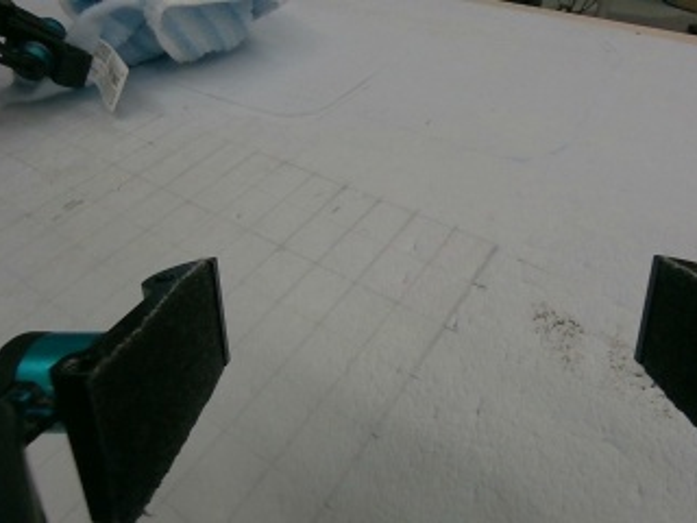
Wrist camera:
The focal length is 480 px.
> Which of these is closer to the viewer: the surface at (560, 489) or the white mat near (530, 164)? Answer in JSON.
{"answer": "surface at (560, 489)"}
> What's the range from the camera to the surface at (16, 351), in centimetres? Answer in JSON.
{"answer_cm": 7.6}
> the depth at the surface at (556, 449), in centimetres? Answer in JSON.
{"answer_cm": 13.6}
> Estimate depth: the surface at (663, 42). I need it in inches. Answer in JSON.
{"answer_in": 12.5}
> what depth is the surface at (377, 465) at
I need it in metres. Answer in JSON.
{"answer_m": 0.138}
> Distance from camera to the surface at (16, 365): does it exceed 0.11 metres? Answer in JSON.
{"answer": false}
